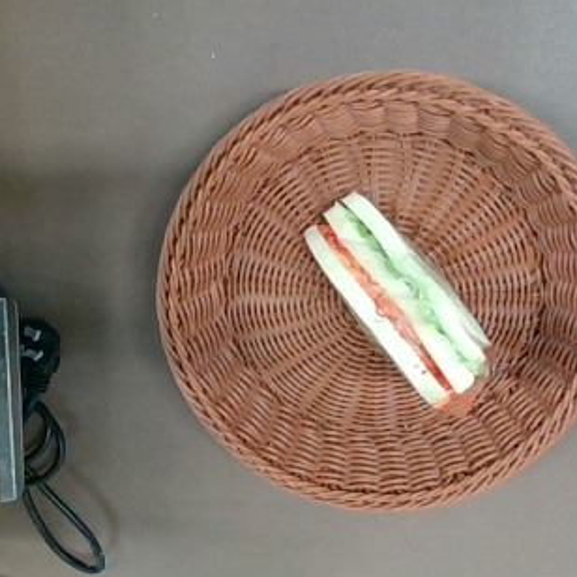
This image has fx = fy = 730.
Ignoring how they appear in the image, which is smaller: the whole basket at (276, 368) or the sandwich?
the sandwich

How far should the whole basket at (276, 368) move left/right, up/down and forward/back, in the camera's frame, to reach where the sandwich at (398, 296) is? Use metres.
right 0.075m, then up 0.041m, then back 0.114m

